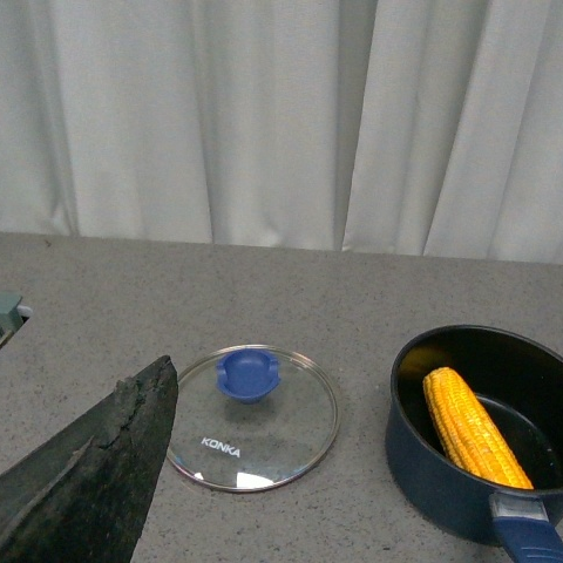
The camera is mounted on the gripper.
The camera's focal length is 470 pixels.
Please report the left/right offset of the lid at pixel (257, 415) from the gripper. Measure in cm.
7.4 centimetres to the left
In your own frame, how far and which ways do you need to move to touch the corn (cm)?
10.5 centimetres to the right, 21.5 centimetres down and 16.9 centimetres forward
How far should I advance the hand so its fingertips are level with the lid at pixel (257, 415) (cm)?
24.5 centimetres
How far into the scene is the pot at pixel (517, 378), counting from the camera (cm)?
43.8 centimetres
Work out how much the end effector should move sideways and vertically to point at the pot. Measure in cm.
17.1 centimetres to the right and 22.4 centimetres down
